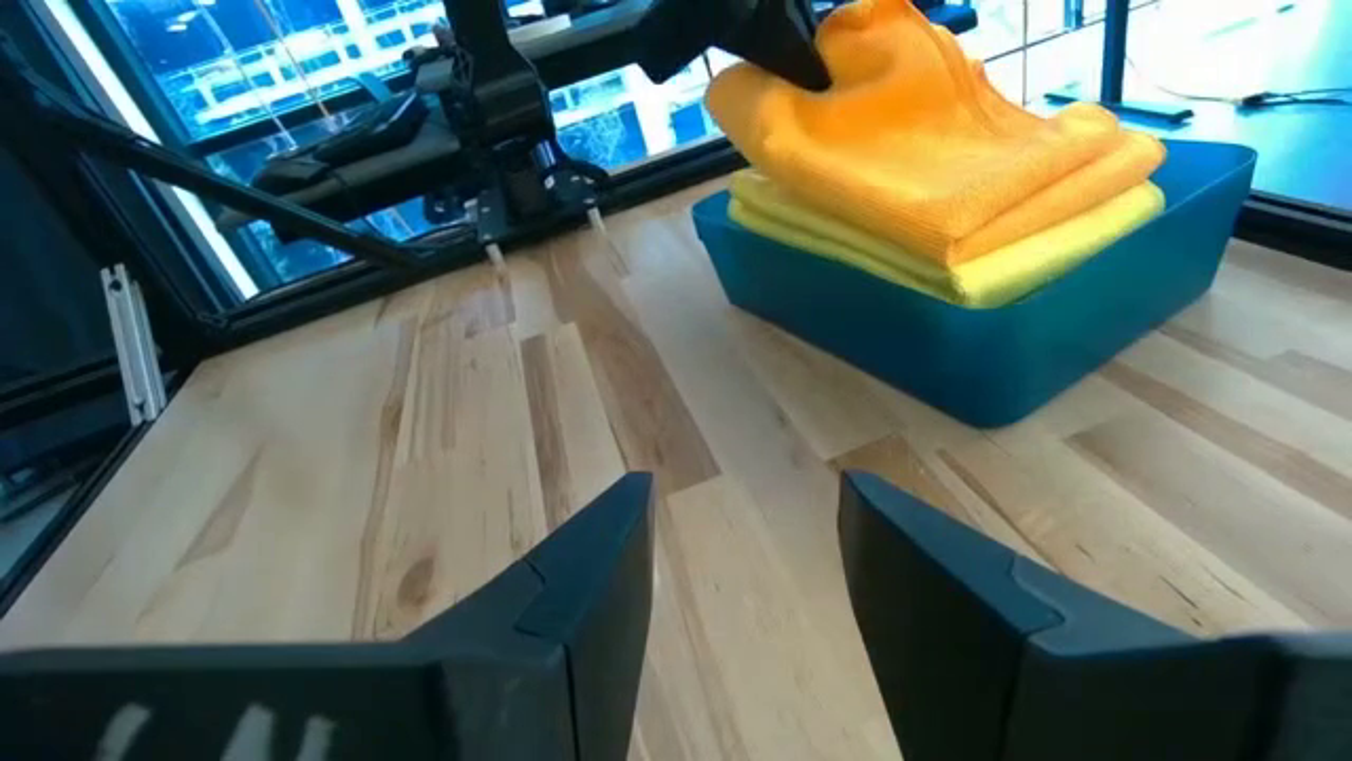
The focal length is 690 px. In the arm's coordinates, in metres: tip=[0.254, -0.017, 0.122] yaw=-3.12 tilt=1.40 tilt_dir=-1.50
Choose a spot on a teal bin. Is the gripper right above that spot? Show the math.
Teal bin: pixel (993, 318)
Going straight down, the gripper lands: below the image
Offset right in the image ≈ 0.092 m
Offset up in the image ≈ 0.159 m
Image right, in the arm's axes = (cos(yaw), sin(yaw)) = (cos(-3.12), sin(-3.12)) = (-1.000, -0.022)
Image up, in the arm's axes = (-sin(yaw), cos(yaw)) = (0.022, -1.000)
Move = offset right × image right + offset up × image up = 0.092 × (-1.000, -0.022) + 0.159 × (0.022, -1.000) = (-0.089, -0.161) m
Target = tip + move = (0.254, -0.017) + (-0.089, -0.161) = (0.165, -0.178) m
Distance to move = √((-0.089)² + (-0.161)²) = 0.184 m
Lined up (within 0.02 m)? 0.184 ≥ 0.02, so no
